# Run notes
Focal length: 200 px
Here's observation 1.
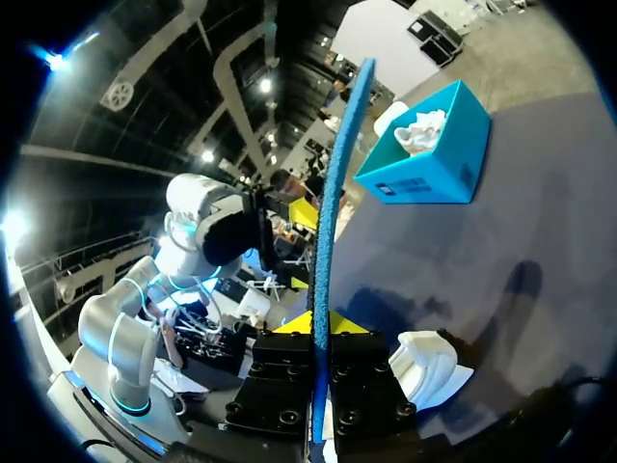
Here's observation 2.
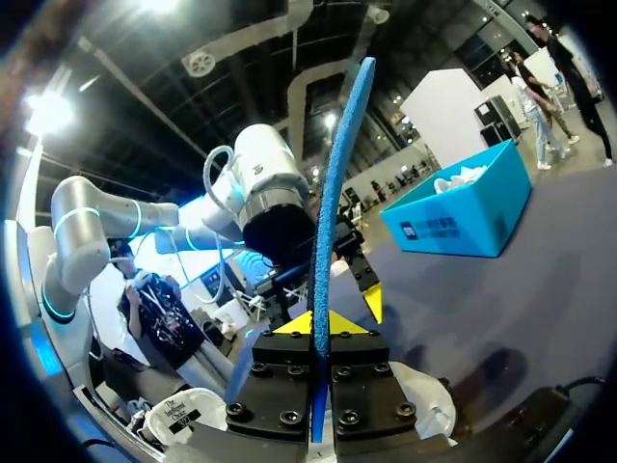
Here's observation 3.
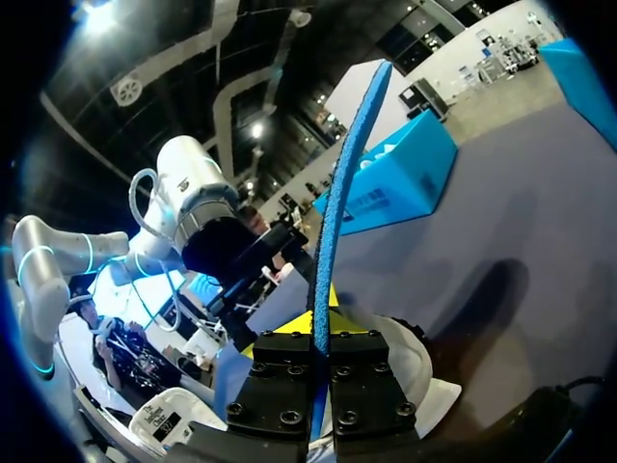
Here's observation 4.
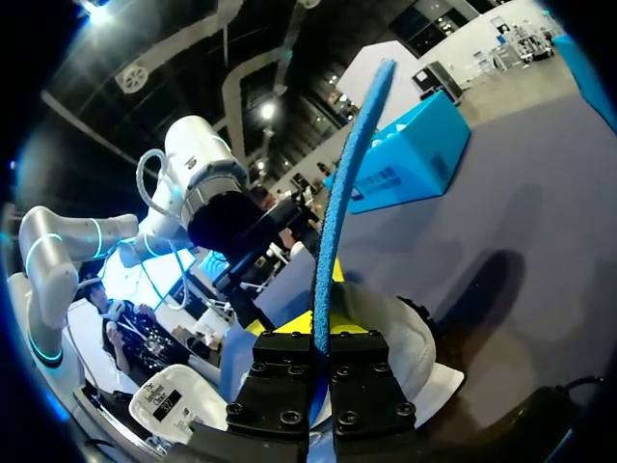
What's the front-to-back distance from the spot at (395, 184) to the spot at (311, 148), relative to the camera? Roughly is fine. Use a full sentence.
Compared with the spot at (395, 184), the spot at (311, 148) is farther from the lens by 6913 mm.

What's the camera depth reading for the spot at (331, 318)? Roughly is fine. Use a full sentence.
The z-distance from the camera to the spot at (331, 318) is 109 mm.

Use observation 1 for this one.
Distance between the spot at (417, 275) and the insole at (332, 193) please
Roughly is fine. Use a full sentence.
As the crow flies, the spot at (417, 275) to the insole at (332, 193) is 362 mm.

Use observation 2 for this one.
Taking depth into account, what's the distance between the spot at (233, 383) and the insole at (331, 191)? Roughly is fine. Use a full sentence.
In the real scene, the spot at (233, 383) and the insole at (331, 191) are separated by 564 mm, point to point.

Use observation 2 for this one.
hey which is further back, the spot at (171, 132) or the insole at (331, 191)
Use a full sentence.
Of the spot at (171, 132) and the insole at (331, 191), the one farther from the camera is the spot at (171, 132).

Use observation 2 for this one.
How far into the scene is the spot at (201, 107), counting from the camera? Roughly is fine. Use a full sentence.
The z-distance from the camera to the spot at (201, 107) is 3577 mm.

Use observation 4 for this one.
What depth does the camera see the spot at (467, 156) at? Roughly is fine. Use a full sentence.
As far as I can tell, the spot at (467, 156) is 331 mm from the camera.

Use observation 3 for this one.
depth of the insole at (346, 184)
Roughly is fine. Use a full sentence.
In camera coordinates, the insole at (346, 184) has a depth of 81 mm.

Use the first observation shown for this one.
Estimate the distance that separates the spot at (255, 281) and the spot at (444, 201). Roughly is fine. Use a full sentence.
The distance of the spot at (255, 281) from the spot at (444, 201) is about 4328 mm.

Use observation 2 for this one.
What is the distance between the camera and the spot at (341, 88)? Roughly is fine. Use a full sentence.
In camera coordinates, the spot at (341, 88) has a depth of 5409 mm.

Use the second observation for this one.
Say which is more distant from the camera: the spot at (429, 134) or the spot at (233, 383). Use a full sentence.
As for the spot at (429, 134) and the spot at (233, 383), the farther away is the spot at (429, 134).

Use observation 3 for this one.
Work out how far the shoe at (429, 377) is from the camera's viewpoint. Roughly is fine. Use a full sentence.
Measured from the camera, the shoe at (429, 377) is 102 mm away.

